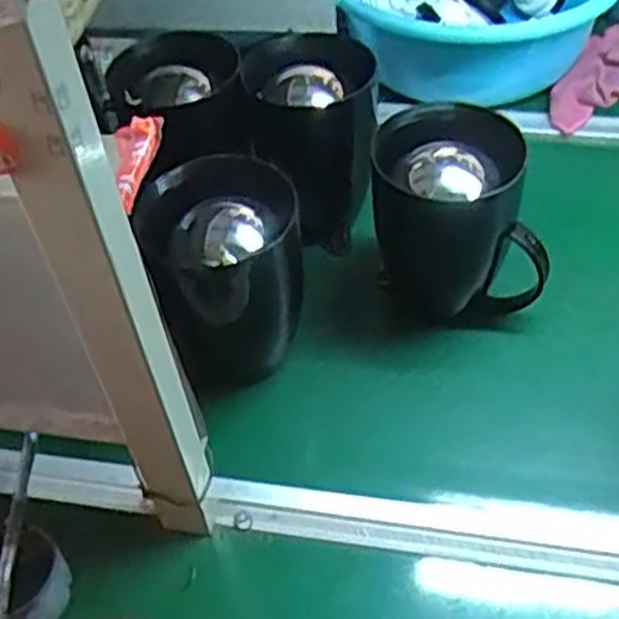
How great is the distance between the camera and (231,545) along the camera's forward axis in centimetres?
67.9

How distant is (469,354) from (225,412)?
223 millimetres

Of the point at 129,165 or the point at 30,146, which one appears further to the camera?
the point at 129,165

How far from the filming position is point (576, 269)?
77.3cm

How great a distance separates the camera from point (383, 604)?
64.2 cm

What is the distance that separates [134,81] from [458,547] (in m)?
0.466

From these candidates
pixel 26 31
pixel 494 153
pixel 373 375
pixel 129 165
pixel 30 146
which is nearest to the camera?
pixel 26 31

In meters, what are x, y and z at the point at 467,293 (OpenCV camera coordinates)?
(0.140, -0.014, 0.741)

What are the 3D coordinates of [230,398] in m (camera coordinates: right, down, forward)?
(-0.070, 0.079, 0.750)

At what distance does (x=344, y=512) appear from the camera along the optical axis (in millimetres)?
693

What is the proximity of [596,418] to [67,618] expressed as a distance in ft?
1.480

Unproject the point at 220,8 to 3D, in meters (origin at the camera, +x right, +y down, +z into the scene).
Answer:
(-0.085, -0.289, 0.806)

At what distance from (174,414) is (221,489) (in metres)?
0.106

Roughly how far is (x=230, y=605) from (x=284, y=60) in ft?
1.436

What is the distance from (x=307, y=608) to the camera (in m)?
0.648

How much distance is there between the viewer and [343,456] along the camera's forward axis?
28.11 inches

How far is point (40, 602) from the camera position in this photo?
619 mm

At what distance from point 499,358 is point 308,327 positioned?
17.4 cm

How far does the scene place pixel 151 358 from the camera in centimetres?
58.3

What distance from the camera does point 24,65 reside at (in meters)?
0.341

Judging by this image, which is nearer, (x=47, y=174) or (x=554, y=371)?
(x=47, y=174)

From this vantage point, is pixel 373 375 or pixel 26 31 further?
pixel 373 375

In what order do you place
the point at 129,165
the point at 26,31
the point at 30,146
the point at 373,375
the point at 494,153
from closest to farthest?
the point at 26,31 → the point at 30,146 → the point at 129,165 → the point at 494,153 → the point at 373,375
